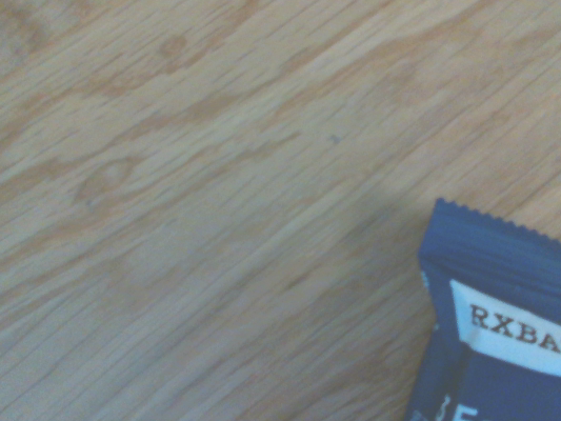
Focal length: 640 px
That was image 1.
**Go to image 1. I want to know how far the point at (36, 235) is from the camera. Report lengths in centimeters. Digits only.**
14.9

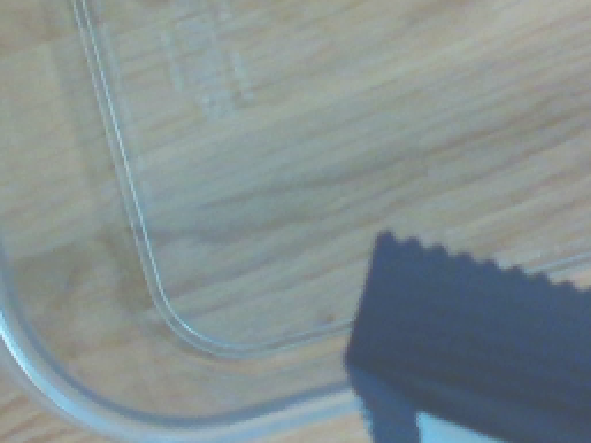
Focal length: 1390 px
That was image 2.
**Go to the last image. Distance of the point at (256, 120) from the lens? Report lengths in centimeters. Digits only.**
34.0

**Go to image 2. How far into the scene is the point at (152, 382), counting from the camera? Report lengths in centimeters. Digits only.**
33.6

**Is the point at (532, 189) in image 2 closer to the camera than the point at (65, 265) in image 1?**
no

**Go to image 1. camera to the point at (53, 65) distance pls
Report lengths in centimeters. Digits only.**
14.7

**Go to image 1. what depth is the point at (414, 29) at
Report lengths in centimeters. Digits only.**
14.0

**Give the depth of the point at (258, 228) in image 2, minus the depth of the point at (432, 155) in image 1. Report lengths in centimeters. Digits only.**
19.7

